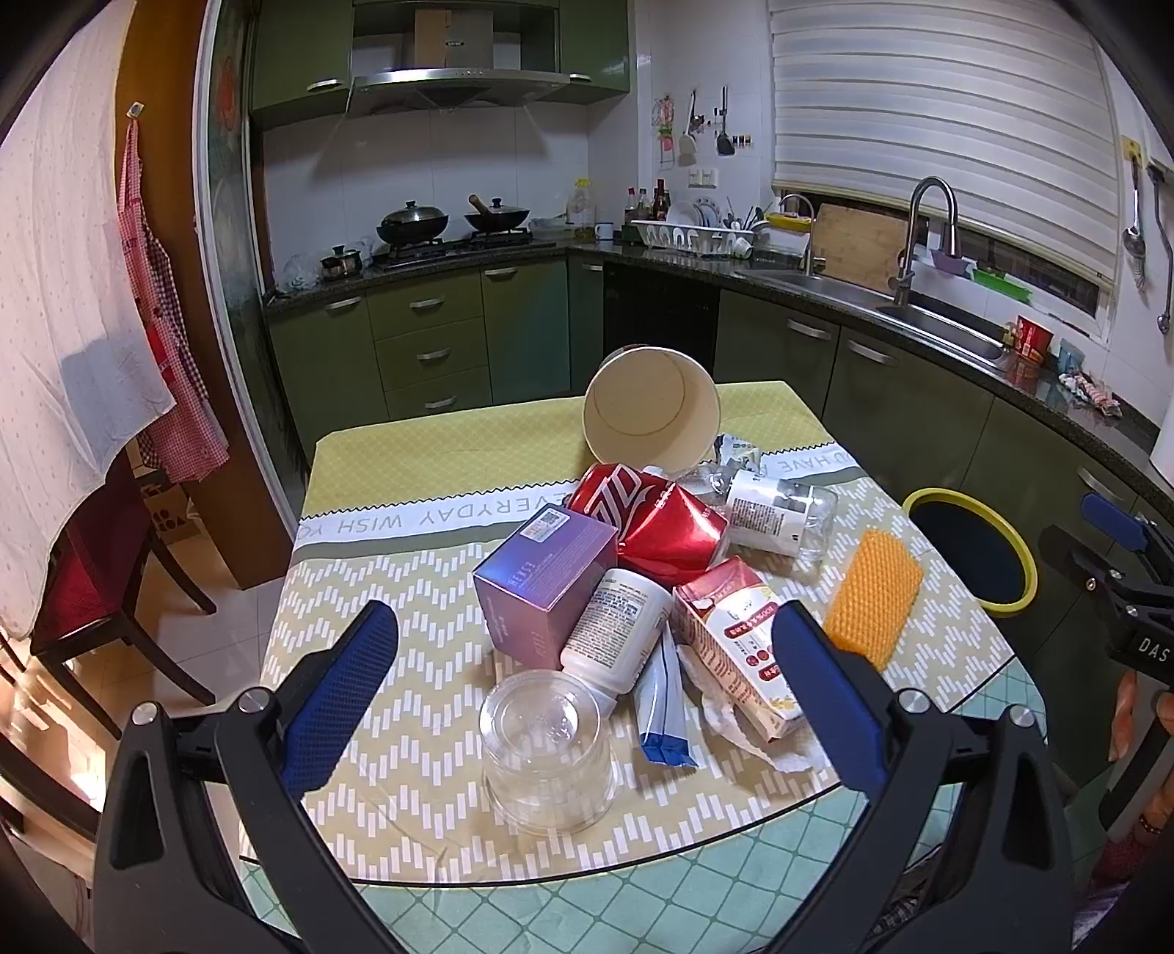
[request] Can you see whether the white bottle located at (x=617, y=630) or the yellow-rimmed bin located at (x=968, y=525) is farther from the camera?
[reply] The yellow-rimmed bin.
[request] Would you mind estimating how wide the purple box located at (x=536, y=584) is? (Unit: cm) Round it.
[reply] 6 cm.
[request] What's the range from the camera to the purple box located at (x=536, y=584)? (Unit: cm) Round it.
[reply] 24 cm.
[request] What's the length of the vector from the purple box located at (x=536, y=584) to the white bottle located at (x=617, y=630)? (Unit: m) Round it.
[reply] 0.05 m.
